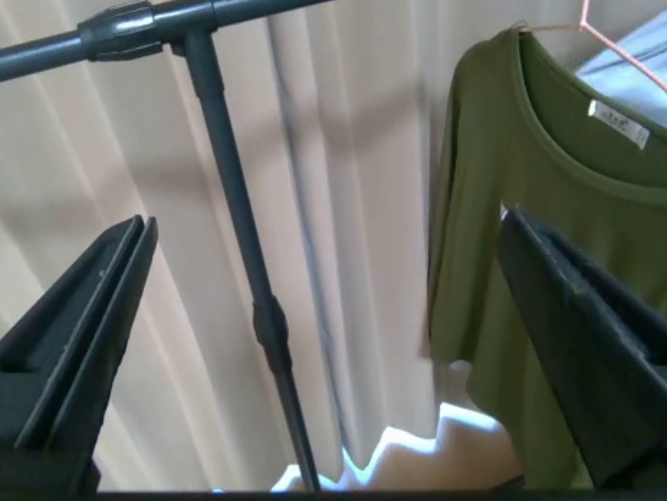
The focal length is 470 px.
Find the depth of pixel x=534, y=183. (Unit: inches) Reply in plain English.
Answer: Somewhere near 19 in.
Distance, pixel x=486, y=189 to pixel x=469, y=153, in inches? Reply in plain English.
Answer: Close to 2 in.
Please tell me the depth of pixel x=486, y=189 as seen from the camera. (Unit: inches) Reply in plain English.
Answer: That's 21 in.
